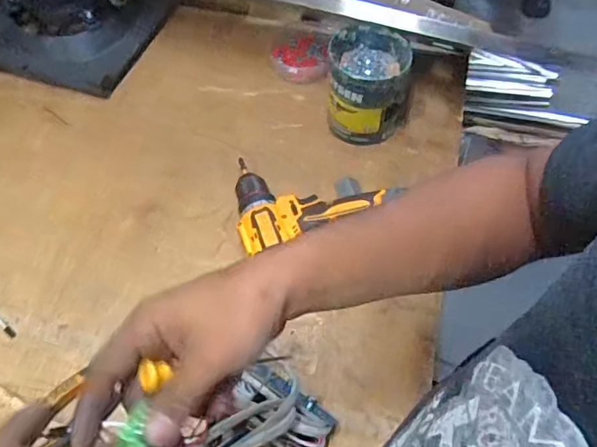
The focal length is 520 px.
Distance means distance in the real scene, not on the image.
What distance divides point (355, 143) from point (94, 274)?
0.385m

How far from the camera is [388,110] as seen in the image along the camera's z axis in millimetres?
676

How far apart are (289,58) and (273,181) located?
234 mm

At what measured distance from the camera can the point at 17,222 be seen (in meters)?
0.670

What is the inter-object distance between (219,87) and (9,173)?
1.036ft

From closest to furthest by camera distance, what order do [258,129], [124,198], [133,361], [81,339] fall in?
[133,361], [81,339], [124,198], [258,129]

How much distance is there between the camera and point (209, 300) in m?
0.310

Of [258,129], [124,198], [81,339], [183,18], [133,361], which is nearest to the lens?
[133,361]

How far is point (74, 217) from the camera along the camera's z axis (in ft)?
2.204

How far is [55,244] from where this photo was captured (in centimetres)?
65.6

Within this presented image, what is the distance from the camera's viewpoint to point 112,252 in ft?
2.134

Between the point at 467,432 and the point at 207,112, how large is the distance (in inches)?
24.16

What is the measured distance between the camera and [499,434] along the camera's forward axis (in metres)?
0.236

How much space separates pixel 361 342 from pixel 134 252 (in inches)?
11.61

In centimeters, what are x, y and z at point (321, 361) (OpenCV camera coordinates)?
(2.6, 15.3, 58.9)

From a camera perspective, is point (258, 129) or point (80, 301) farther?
point (258, 129)

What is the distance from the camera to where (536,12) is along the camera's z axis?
221.6 centimetres

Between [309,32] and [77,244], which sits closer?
[77,244]

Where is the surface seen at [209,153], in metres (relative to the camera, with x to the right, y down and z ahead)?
(-0.123, -0.099, 0.721)

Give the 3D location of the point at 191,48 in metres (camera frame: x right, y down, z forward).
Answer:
(-0.171, -0.281, 0.818)

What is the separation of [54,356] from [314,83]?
20.31 inches

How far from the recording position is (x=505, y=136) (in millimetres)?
1097

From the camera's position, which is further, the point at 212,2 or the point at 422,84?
the point at 212,2
